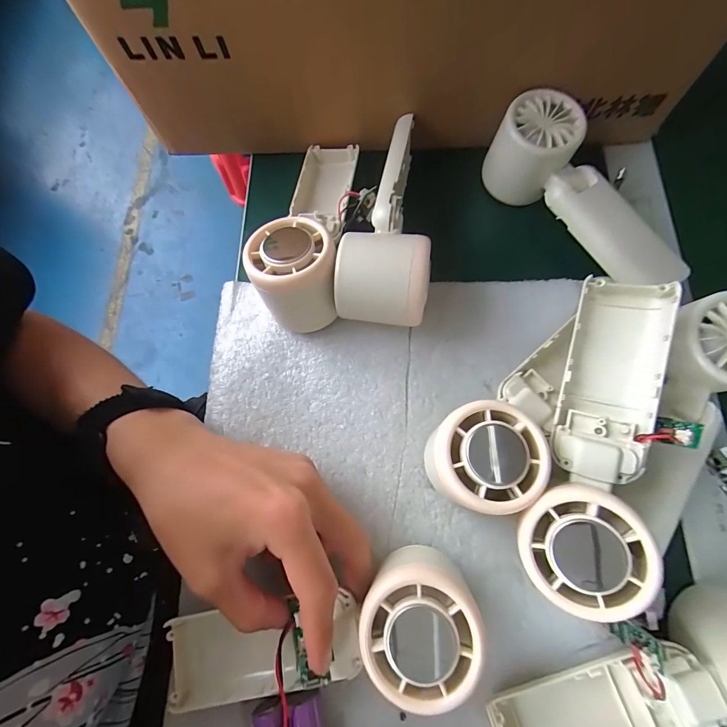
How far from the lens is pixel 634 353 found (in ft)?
0.648

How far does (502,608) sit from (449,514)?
0.056m

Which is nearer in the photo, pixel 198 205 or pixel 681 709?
pixel 681 709

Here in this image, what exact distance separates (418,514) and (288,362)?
0.131 metres

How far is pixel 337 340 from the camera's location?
0.256m

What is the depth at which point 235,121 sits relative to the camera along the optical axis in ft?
0.921

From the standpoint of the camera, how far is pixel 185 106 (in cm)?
26.8

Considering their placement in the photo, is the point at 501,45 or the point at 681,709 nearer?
the point at 681,709

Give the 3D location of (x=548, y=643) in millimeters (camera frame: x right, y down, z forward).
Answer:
(102, 155, 202)

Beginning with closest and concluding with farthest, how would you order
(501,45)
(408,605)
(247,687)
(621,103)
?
(408,605) → (247,687) → (501,45) → (621,103)

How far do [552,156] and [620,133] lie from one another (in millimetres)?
105

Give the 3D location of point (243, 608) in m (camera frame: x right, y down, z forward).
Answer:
(-0.057, 0.116, 0.173)

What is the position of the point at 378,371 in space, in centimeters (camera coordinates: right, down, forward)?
(1.0, 0.5, 24.6)

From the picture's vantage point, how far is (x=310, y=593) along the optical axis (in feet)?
0.536

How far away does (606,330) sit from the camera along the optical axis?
204 millimetres

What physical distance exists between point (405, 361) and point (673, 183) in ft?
1.442

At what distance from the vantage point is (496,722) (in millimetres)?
183

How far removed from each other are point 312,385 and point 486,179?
0.703 ft

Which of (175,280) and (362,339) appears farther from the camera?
(175,280)

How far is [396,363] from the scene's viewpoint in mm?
249

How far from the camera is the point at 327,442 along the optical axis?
0.239 metres

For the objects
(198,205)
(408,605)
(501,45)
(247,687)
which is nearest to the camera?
(408,605)

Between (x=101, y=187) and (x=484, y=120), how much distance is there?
1432mm
